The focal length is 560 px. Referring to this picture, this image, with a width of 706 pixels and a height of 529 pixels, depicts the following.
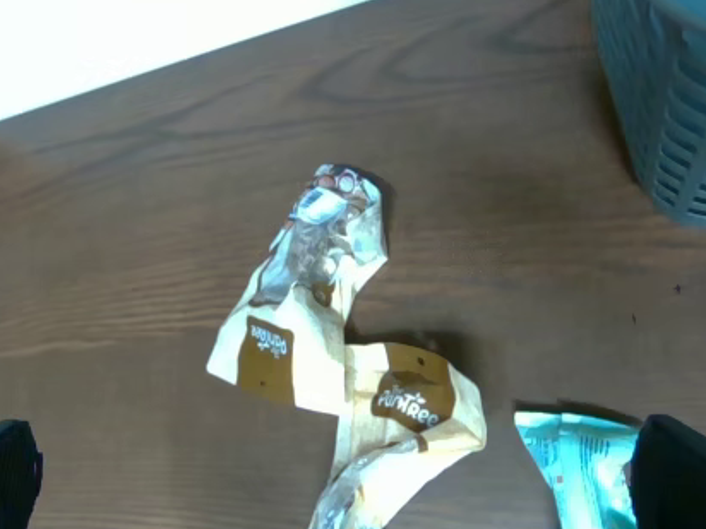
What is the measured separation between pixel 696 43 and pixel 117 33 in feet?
1.953

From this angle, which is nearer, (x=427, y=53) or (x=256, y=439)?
(x=256, y=439)

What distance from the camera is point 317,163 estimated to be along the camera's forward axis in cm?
56.2

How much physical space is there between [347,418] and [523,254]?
19.9 cm

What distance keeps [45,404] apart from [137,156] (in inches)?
11.70

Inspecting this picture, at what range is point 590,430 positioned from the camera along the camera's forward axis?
0.391 m

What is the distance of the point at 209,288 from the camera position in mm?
551

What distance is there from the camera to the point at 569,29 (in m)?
0.530

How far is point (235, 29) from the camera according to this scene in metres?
0.638

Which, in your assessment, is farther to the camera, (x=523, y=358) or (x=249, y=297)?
(x=249, y=297)

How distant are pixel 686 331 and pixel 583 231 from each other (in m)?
0.102

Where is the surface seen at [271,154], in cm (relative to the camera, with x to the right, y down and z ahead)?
(-8.7, -11.6, 58.3)

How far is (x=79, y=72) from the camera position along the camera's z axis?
0.678 meters

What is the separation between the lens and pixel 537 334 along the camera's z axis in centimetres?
45.0

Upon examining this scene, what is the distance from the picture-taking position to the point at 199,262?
565mm

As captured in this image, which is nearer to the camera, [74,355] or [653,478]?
[653,478]

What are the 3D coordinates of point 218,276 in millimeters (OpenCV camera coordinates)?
(-136, 12, 552)

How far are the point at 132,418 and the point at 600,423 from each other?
407 mm

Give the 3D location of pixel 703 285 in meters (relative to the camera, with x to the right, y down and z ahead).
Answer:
(0.254, 0.015, 0.430)

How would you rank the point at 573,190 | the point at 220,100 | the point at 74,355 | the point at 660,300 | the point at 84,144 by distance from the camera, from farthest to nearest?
the point at 84,144, the point at 220,100, the point at 74,355, the point at 573,190, the point at 660,300

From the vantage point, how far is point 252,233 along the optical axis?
557 millimetres

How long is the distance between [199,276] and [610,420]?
0.382m

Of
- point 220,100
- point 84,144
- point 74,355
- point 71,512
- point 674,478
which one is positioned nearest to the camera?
point 674,478
